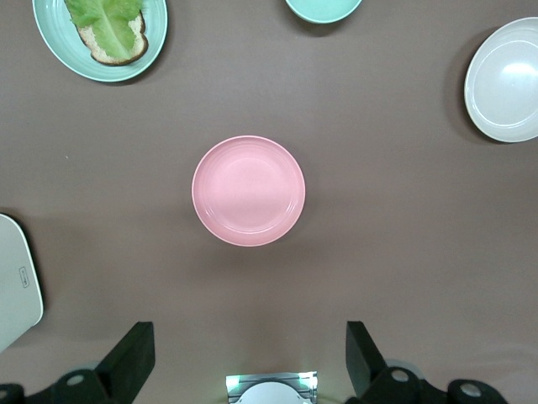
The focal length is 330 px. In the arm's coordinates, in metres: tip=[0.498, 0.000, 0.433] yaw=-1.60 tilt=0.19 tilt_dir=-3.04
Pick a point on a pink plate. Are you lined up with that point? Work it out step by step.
Pink plate: at (247, 181)
Where the gripper would land: (259, 175)
Offset right in the picture ≈ -0.022 m
Offset up in the picture ≈ -0.011 m
Picture right, in the arm's axes = (cos(yaw), sin(yaw)) = (cos(-1.60), sin(-1.60)) = (-0.029, -1.000)
Picture up, in the arm's axes = (-sin(yaw), cos(yaw)) = (1.000, -0.029)
Move = offset right · picture right + offset up · picture up = -0.022 · (-0.029, -1.000) + (-0.011) · (1.000, -0.029) = (-0.010, 0.022) m
New position = tip + move = (0.498, 0.000) + (-0.010, 0.022) = (0.488, 0.022) m
Length of the move = √((-0.010)² + 0.022²) = 0.024 m
Lined up (within 0.02 m)? 0.024 ≥ 0.02, so no
